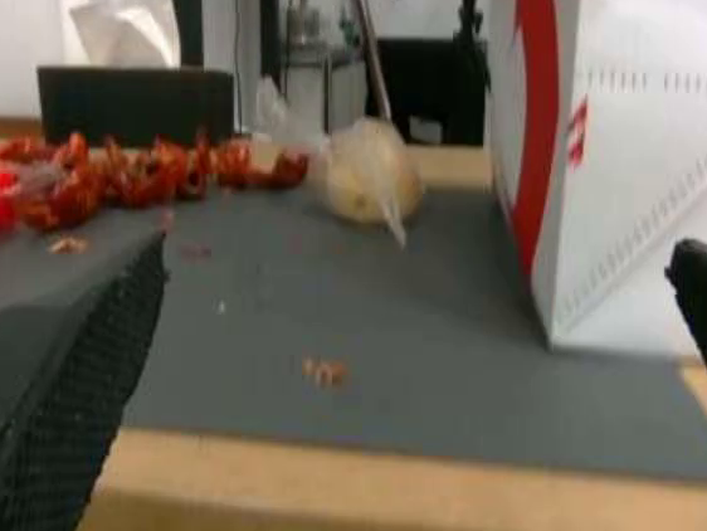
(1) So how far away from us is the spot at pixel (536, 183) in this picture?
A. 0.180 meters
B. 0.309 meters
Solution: B
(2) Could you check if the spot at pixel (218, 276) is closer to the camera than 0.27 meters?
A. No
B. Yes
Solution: A
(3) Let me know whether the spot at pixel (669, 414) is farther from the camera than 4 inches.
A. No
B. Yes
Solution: B
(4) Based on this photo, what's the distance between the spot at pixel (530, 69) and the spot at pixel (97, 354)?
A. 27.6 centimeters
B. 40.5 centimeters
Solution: A
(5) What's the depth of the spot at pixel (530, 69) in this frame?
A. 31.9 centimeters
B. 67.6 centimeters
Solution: A
